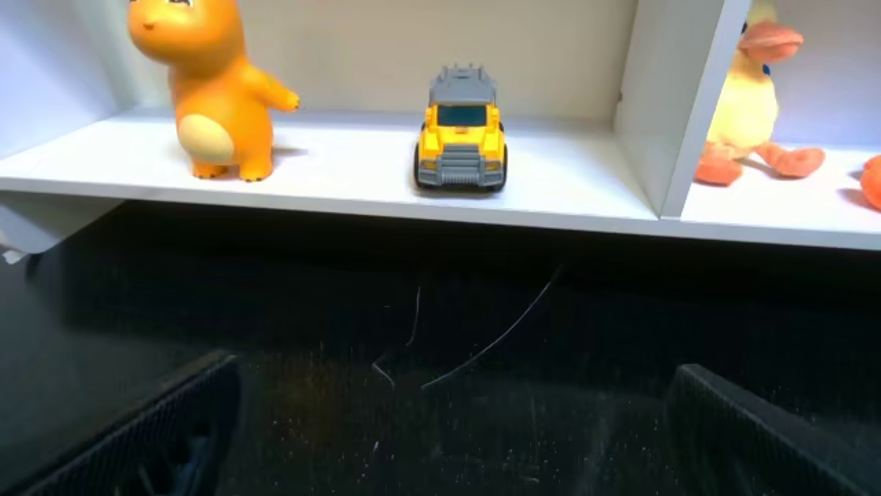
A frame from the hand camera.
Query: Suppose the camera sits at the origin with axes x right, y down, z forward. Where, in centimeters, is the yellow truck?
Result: [1.9, -5.5, 27.9]
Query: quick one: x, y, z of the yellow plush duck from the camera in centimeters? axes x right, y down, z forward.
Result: [22.6, -8.7, 32.1]
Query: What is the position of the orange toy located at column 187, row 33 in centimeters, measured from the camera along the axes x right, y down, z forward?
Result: [-14.2, -12.6, 25.8]
